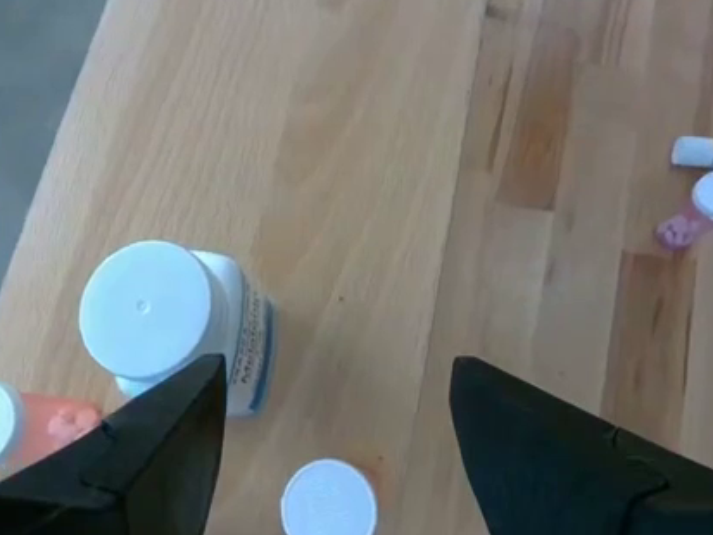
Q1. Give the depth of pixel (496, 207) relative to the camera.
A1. Its depth is about 394 millimeters.

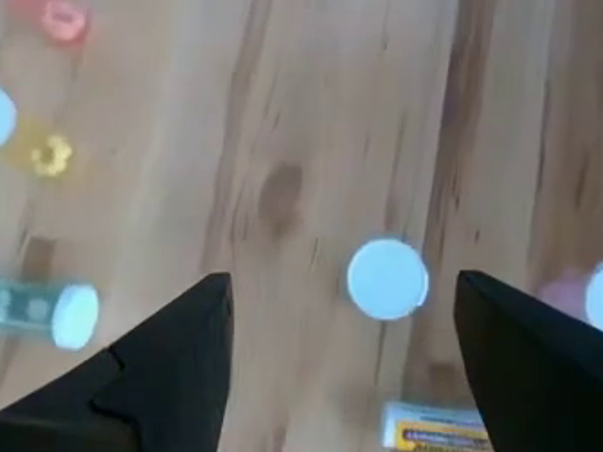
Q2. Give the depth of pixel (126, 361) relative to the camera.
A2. Its depth is about 71 millimeters.

